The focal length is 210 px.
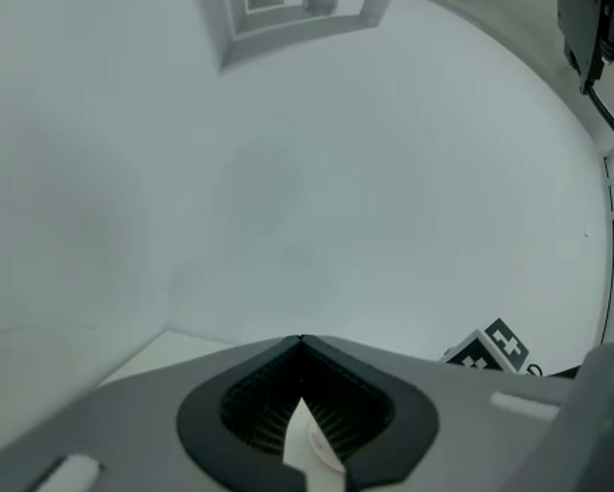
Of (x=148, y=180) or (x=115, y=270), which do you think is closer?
(x=115, y=270)

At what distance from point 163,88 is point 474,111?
108.1cm

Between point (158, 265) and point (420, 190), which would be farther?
point (420, 190)

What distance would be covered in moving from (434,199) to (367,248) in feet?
0.948

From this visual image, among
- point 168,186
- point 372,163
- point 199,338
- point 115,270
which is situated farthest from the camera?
point 372,163

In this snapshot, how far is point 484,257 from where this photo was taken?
650 millimetres

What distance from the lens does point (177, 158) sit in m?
0.472

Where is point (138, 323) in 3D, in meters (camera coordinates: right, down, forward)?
(-0.376, 0.179, 0.393)

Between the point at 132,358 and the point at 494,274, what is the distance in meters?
1.127

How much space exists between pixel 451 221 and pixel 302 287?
530 mm

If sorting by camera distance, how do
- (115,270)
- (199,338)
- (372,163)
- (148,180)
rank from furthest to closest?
(372,163) → (199,338) → (148,180) → (115,270)

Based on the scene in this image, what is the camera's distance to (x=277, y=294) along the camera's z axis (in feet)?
1.840

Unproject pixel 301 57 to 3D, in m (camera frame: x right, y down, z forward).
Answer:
(-0.018, -0.637, 0.575)

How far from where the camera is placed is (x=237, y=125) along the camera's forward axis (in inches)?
21.64

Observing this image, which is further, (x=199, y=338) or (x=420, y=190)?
(x=420, y=190)

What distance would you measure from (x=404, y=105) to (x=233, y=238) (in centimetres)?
71.2

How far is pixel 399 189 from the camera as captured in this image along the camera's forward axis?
1.991ft

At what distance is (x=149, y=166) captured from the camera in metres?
0.368

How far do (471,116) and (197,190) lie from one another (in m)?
1.048

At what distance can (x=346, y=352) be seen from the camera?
9.2cm

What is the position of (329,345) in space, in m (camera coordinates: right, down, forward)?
(0.011, 0.048, 0.099)

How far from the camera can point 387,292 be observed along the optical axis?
1.968 feet

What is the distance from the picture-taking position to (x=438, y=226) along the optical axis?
2.046ft
